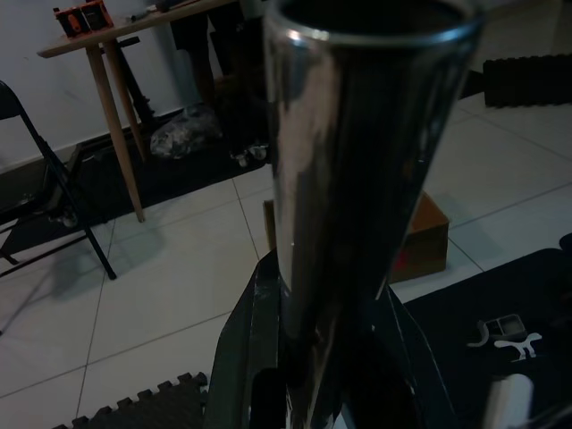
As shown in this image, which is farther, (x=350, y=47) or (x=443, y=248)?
(x=443, y=248)

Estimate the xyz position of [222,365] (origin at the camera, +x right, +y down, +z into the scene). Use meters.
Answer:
(-0.012, 0.026, 0.062)

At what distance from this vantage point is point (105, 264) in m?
1.255

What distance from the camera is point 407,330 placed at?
6.7cm

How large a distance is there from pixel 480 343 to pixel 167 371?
0.769m

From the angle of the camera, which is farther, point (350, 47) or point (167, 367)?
point (167, 367)

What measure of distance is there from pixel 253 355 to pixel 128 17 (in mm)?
1499

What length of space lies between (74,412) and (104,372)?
108mm

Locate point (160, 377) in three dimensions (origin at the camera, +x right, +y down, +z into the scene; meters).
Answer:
(-0.339, 0.421, 0.933)

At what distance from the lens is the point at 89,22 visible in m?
1.171

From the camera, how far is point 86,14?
1158 millimetres

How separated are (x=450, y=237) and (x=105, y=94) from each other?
1.274 metres

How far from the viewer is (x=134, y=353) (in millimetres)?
1006

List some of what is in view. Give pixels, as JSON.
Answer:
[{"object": "chrome tube", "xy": [358, 161]}]

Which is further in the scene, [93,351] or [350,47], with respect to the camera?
[93,351]

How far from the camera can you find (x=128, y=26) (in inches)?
44.68

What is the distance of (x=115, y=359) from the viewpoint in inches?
39.52

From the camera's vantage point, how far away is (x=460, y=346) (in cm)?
82.1
